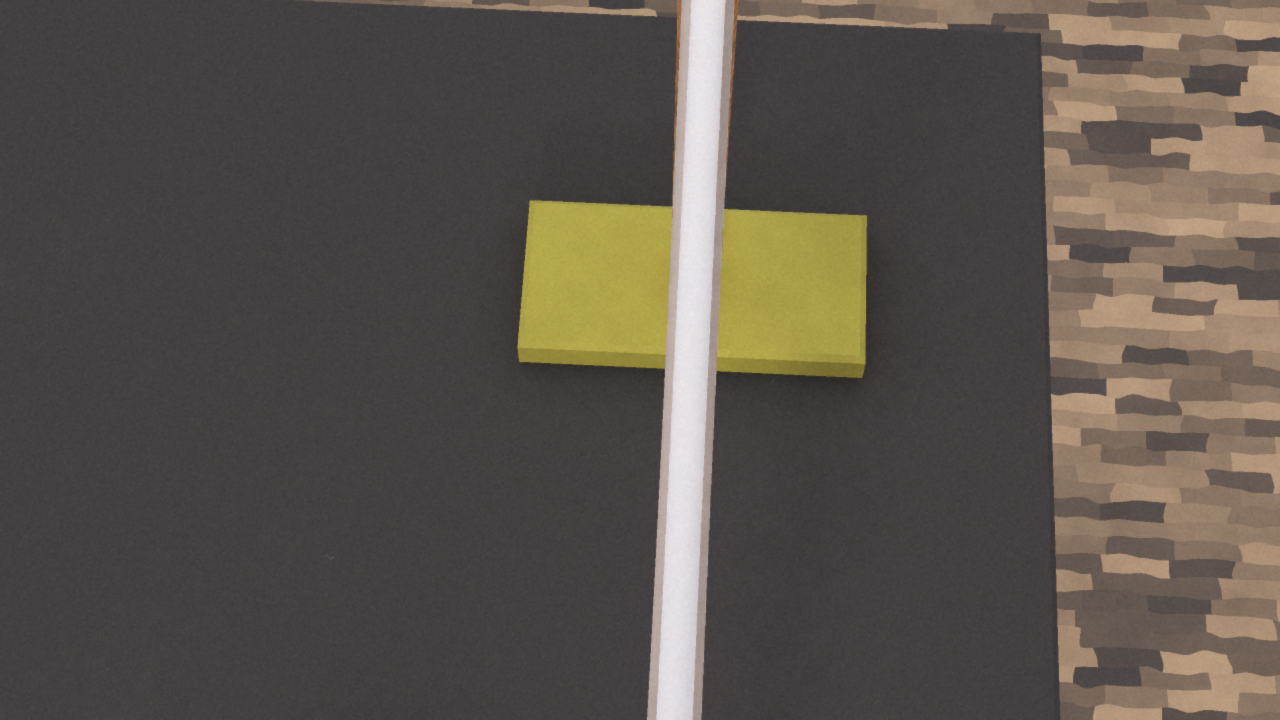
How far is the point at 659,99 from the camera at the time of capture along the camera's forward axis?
0.790 m

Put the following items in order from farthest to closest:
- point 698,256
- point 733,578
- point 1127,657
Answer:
point 1127,657 → point 733,578 → point 698,256

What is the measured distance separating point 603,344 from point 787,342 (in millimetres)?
60

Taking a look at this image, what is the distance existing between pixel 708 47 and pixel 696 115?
1.3 cm

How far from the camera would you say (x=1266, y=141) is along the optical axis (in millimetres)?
1669

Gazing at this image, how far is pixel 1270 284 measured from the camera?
1.617 m

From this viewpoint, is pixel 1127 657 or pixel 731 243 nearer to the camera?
pixel 731 243

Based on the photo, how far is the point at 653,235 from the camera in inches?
29.52

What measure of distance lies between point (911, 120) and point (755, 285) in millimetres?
94

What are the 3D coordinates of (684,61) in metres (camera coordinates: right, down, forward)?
(0.009, -0.063, 0.473)

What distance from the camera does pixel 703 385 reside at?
416mm

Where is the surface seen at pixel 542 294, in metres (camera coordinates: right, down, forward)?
(-0.032, -0.022, 0.740)

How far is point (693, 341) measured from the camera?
0.416 metres

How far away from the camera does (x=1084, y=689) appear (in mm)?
1488

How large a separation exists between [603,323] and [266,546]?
13.1 centimetres

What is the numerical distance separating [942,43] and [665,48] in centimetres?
9.9

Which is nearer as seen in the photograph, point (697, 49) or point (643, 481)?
point (697, 49)

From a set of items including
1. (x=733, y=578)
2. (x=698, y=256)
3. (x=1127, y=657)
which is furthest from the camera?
(x=1127, y=657)

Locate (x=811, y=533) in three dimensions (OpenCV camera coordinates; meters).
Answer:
(0.055, 0.056, 0.720)

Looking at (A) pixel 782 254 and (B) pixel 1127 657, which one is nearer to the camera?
(A) pixel 782 254

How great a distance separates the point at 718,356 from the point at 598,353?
0.130 feet

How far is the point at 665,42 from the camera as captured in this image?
800 mm

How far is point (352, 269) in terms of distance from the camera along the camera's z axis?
761mm
